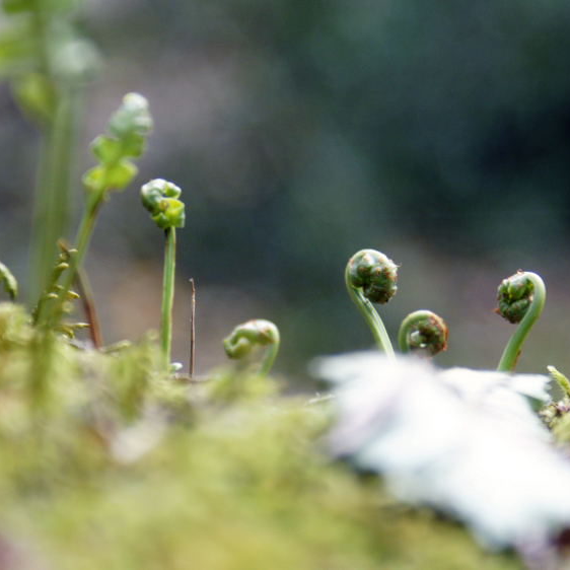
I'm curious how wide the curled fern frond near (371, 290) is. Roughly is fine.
1 cm
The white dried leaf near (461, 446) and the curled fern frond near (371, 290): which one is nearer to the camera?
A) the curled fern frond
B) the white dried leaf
B)
